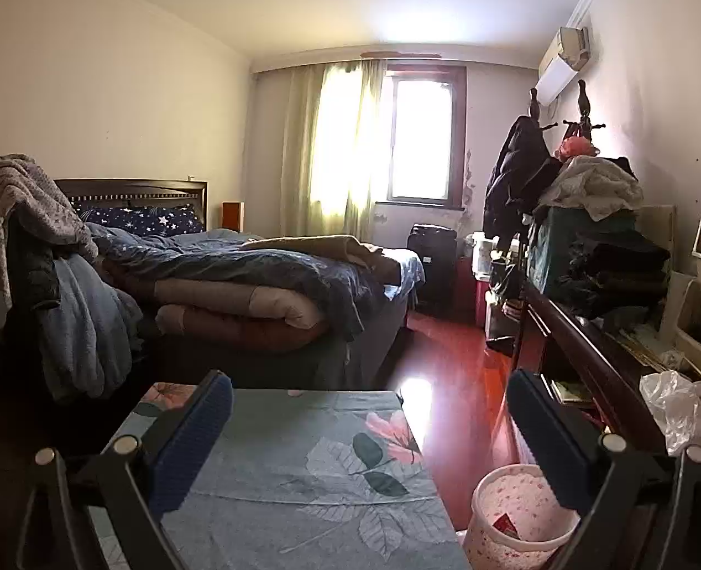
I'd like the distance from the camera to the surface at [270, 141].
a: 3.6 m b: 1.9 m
a: 3.6 m
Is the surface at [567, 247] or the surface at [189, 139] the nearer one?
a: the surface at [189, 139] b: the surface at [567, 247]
b: the surface at [567, 247]
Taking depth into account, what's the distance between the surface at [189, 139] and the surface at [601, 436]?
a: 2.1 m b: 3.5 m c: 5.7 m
b: 3.5 m
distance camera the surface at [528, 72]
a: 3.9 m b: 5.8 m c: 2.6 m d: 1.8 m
c: 2.6 m
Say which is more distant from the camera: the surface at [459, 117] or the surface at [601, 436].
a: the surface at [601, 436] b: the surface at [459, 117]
b: the surface at [459, 117]
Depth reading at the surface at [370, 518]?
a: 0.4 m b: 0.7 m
a: 0.4 m
